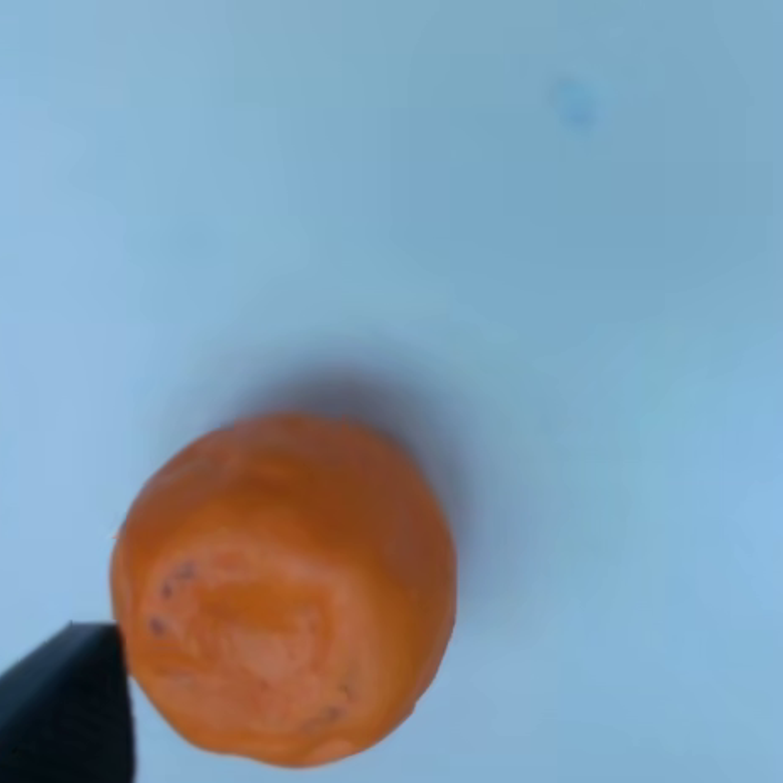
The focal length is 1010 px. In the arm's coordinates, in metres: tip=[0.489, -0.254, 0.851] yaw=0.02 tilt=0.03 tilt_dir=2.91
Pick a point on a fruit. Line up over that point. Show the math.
Fruit: pixel (283, 576)
Spot straight below the gripper: (477, 342)
Error right in the image ≈ -0.034 m
Error up in the image ≈ -0.020 m
Image right, in the arm's axes = (cos(yaw), sin(yaw)) = (cos(0.02), sin(0.02)) = (1.000, 0.020)
Image up, in the arm's axes = (-sin(yaw), cos(yaw)) = (-0.020, 1.000)
Move = error right × image right + error up × image up = -0.034 × (1.000, 0.020) + (-0.020) × (-0.020, 1.000) = (-0.034, -0.021) m
Target = tip + move = (0.489, -0.254) + (-0.034, -0.021) = (0.455, -0.275) m
Length of the move = √((-0.034)² + (-0.021)²) = 0.040 m
Lined up already (within 0.02 m)? 0.040 ≥ 0.02, so no
